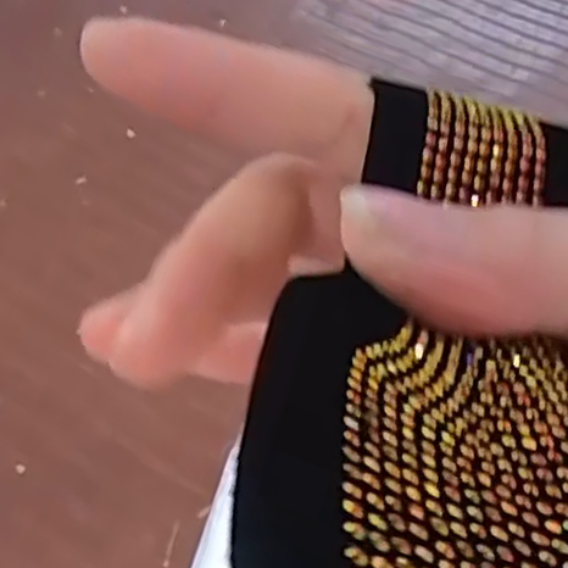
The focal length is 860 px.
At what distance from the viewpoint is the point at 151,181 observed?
0.416 metres

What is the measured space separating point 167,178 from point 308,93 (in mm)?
280

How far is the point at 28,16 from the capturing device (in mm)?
484

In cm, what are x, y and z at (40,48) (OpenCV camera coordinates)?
(-13.7, -13.2, 47.3)

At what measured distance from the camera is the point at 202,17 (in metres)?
0.493

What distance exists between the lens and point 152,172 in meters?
0.418

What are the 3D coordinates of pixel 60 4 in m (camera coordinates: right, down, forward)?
(-0.132, -0.164, 0.491)

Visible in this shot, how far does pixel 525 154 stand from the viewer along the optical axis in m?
0.150

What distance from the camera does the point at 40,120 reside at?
438 mm

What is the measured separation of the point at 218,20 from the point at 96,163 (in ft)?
0.426

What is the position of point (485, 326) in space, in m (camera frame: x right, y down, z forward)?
(0.030, 0.006, 0.129)

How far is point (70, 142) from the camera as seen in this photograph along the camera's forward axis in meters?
0.428

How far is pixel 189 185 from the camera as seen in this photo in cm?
41.8

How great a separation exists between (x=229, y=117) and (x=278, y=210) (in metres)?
0.019

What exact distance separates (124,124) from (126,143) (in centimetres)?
1.1

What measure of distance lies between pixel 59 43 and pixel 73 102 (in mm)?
56

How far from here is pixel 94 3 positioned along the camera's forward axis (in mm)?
484
